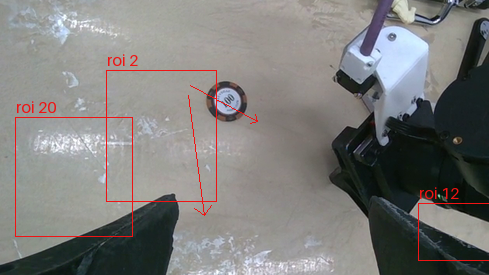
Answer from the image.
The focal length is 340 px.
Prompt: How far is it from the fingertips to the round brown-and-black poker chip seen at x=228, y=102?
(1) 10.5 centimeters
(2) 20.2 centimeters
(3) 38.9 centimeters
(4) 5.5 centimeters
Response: 2

